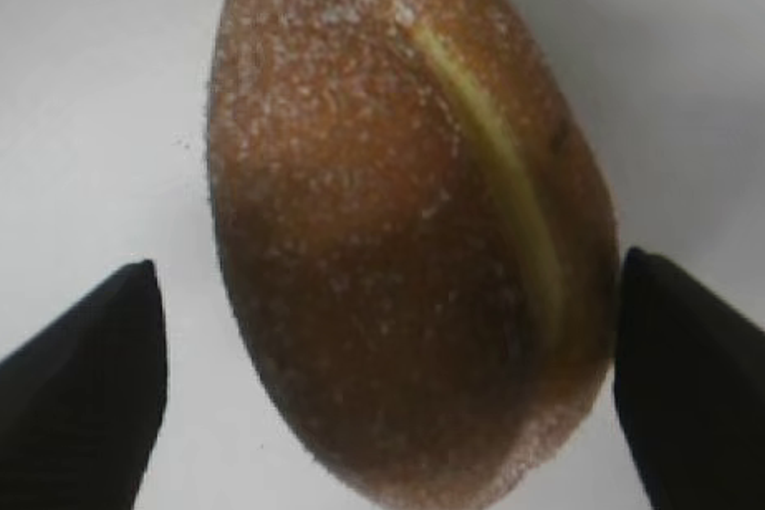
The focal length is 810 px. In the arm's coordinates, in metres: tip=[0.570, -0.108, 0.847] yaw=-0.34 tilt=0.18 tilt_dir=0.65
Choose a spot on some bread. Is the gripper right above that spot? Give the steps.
Bread: at (396, 222)
Spot straight below the gripper: (392, 312)
Error right in the image ≈ 0.000 m
Error up in the image ≈ 0.015 m
Image right, in the arm's axes = (cos(yaw), sin(yaw)) = (cos(-0.34), sin(-0.34)) = (0.943, -0.333)
Image up, in the arm's axes = (-sin(yaw), cos(yaw)) = (0.333, 0.943)
Move = error right × image right + error up × image up = 0.000 × (0.943, -0.333) + 0.015 × (0.333, 0.943) = (0.005, 0.014) m
Target = tip + move = (0.570, -0.108) + (0.005, 0.014) = (0.575, -0.094) m
Length of the move = √(0.005² + 0.014²) = 0.015 m
Lined up (within 0.02 m)? 0.015 < 0.02, so yes
